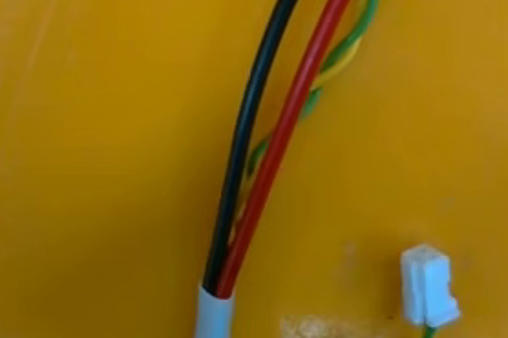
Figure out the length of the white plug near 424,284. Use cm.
About 1.0 centimetres

